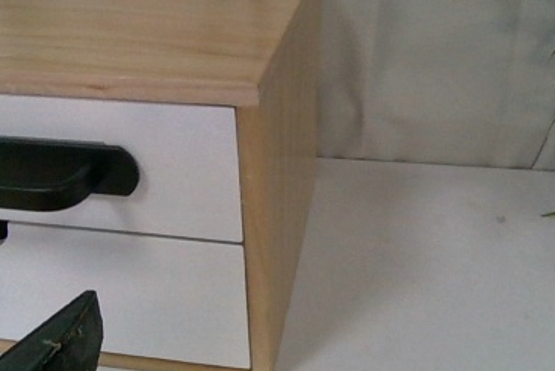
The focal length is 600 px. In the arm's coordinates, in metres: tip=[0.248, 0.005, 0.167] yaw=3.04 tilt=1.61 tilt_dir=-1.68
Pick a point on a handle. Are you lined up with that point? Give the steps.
Handle: pixel (31, 174)
Where the gripper would land if it went straight down: below the image
Offset right in the image ~ -0.135 m
Offset up in the image ~ 0.182 m
Image right, in the arm's axes = (cos(yaw), sin(yaw)) = (cos(3.04), sin(3.04)) = (-0.995, 0.101)
Image up, in the arm's axes = (-sin(yaw), cos(yaw)) = (-0.101, -0.995)
Move = offset right * image right + offset up * image up = -0.135 * (-0.995, 0.101) + 0.182 * (-0.101, -0.995) = (0.116, -0.195) m
Goal = tip + move = (0.248, 0.005) + (0.116, -0.195) = (0.364, -0.190) m
Length of the move = sqrt(0.116**2 + (-0.195)**2) = 0.227 m
Lined up (within 0.02 m)? 0.227 >= 0.02, so no
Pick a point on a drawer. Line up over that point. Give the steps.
Drawer: pixel (182, 147)
Where the gripper would land if it went straight down: below the image
Offset right in the image ~ -0.062 m
Offset up in the image ~ 0.190 m
Image right, in the arm's axes = (cos(yaw), sin(yaw)) = (cos(3.04), sin(3.04)) = (-0.995, 0.101)
Image up, in the arm's axes = (-sin(yaw), cos(yaw)) = (-0.101, -0.995)
Move = offset right * image right + offset up * image up = -0.062 * (-0.995, 0.101) + 0.190 * (-0.101, -0.995) = (0.042, -0.195) m
Goal = tip + move = (0.248, 0.005) + (0.042, -0.195) = (0.290, -0.190) m
Length of the move = sqrt(0.042**2 + (-0.195)**2) = 0.199 m
Lined up to begin with (within 0.02 m)? 0.199 >= 0.02, so no
